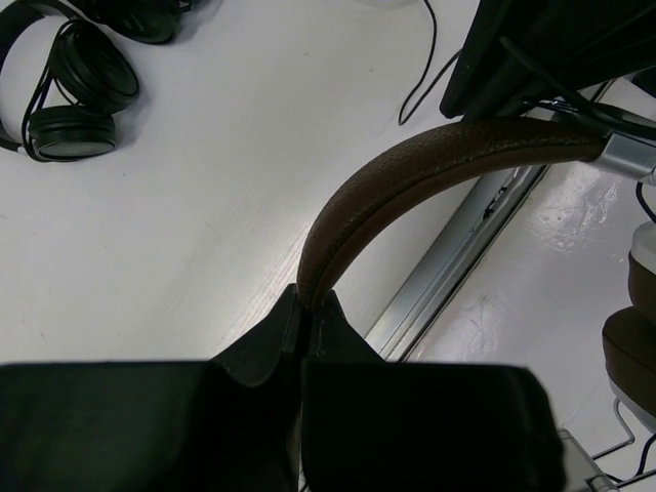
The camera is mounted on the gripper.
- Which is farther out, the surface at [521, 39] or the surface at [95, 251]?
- the surface at [95, 251]
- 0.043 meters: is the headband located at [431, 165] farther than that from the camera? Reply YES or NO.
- YES
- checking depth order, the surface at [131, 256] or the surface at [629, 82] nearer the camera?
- the surface at [629, 82]
